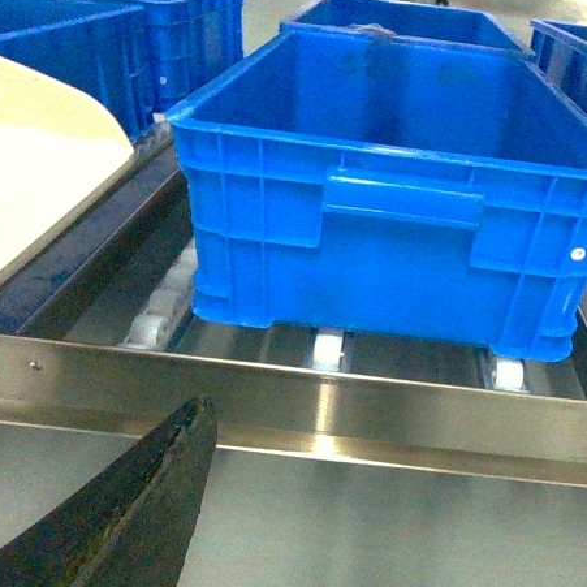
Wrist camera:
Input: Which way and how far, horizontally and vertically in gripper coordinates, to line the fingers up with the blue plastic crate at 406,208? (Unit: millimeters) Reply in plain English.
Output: To line the gripper up with the blue plastic crate at 406,208 in its own frame, it should move 11 mm right and 52 mm down.
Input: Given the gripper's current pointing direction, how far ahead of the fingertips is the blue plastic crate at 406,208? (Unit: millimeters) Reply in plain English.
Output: The axial distance from the jaws to the blue plastic crate at 406,208 is 240 mm.
